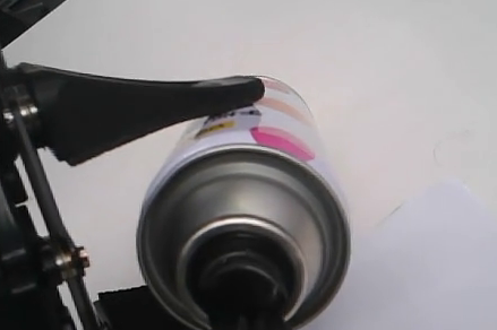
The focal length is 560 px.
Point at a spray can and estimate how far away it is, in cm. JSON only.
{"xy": [255, 194], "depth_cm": 13.9}
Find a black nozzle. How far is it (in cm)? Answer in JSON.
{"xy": [242, 275], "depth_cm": 13.0}
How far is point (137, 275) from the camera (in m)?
0.373
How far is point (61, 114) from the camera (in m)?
0.153
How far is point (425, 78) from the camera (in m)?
0.339
